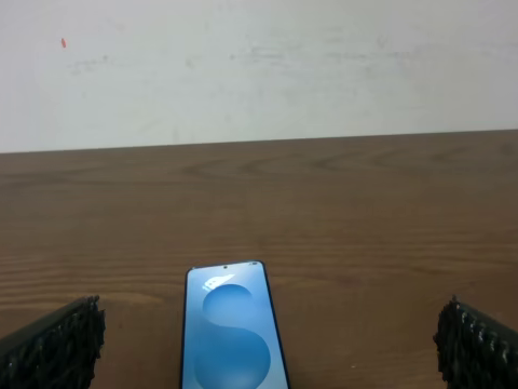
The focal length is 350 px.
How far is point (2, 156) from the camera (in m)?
0.555
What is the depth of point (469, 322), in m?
0.081
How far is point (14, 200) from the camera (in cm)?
44.6
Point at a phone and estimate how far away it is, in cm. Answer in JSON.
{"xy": [233, 360], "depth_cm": 25.2}
